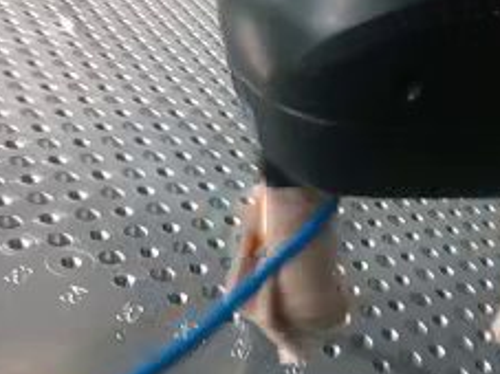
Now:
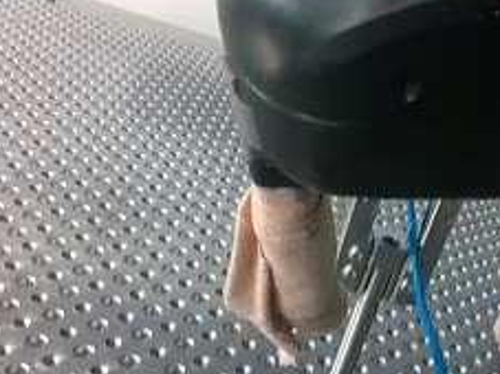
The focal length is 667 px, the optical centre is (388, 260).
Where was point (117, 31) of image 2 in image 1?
out of view
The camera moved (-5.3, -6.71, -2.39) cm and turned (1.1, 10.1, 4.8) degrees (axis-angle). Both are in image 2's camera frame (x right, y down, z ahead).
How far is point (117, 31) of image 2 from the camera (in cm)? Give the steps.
In image 1: out of view, so can't triangulate
Estimated depth ≈ 69.7 cm
